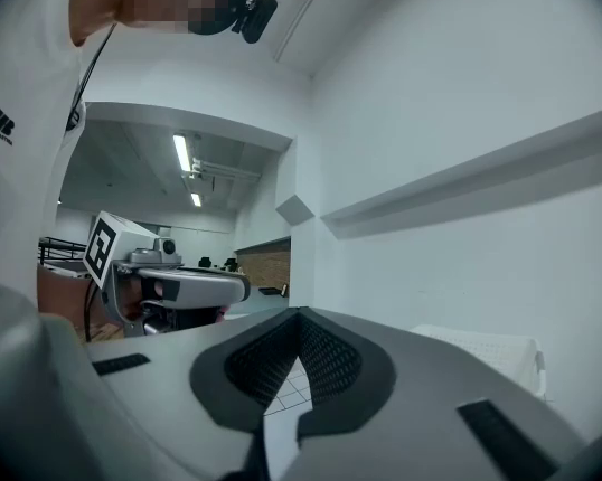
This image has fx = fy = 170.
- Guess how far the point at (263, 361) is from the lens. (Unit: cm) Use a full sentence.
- The camera is separated from the point at (263, 361) by 8.0 cm.
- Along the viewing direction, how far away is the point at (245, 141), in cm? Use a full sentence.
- The distance between the lens and the point at (245, 141) is 124.7 cm.
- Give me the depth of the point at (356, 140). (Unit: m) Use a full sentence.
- From the lens, the point at (356, 140) is about 0.831 m away.
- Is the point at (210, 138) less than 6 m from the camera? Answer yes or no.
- yes
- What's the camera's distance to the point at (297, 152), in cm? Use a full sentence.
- The camera sees the point at (297, 152) at a depth of 112.9 cm.
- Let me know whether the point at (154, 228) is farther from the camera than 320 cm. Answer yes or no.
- yes
